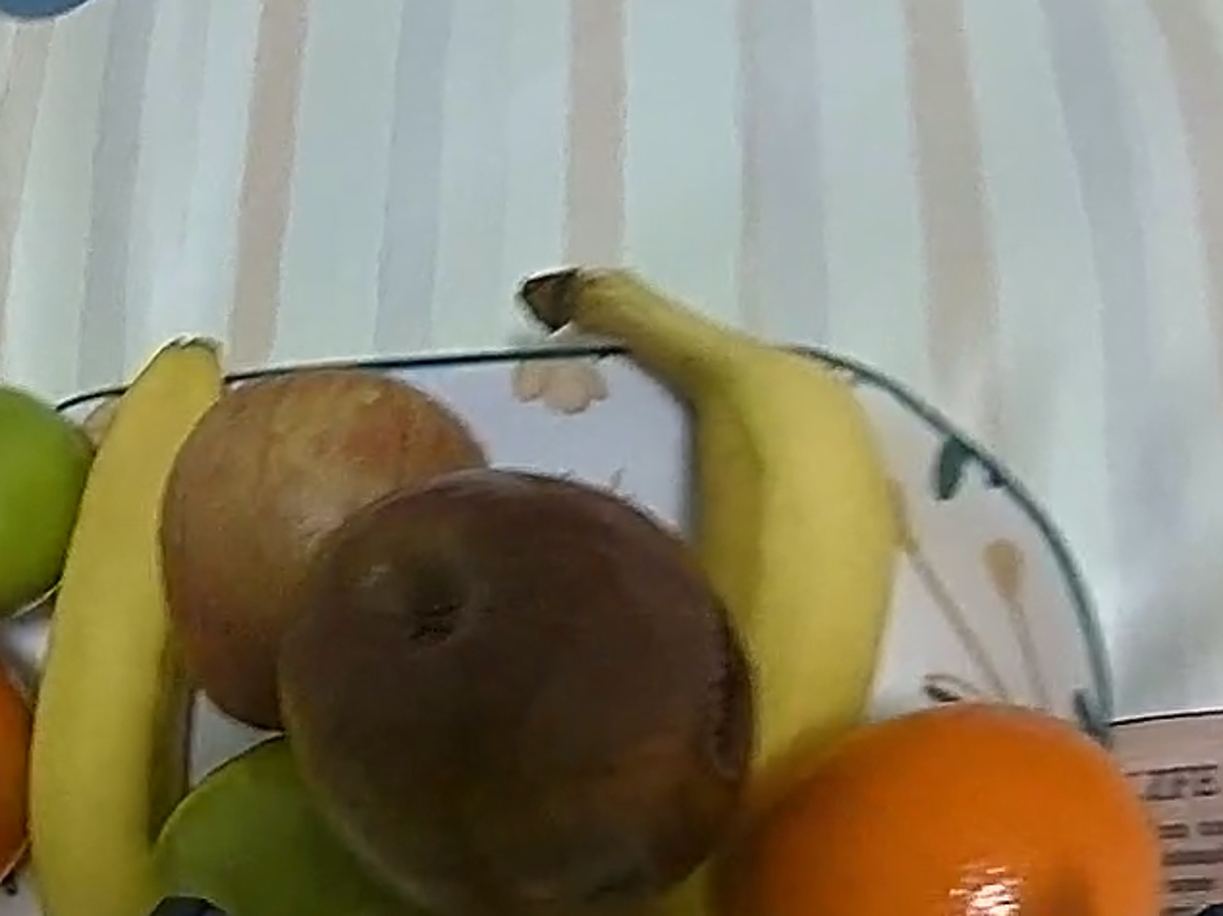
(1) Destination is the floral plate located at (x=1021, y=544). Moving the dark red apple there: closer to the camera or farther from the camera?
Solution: farther
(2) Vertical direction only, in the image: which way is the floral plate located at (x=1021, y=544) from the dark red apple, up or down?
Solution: up
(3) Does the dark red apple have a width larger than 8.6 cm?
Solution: No.
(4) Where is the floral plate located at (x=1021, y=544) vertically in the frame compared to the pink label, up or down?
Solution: up
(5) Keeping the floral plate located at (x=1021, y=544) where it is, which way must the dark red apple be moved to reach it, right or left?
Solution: right
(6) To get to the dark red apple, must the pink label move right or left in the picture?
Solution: left
